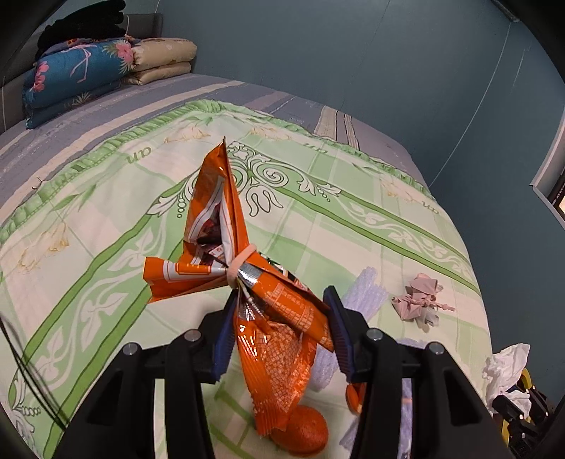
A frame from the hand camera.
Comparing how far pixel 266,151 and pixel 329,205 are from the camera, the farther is pixel 266,151.
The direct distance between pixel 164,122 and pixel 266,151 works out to 28 centimetres.
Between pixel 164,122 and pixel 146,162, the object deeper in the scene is pixel 164,122.
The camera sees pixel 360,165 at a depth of 52 centimetres.
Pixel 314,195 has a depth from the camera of 38 centimetres.
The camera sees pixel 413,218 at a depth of 42 centimetres.
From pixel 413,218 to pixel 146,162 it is 56 centimetres.
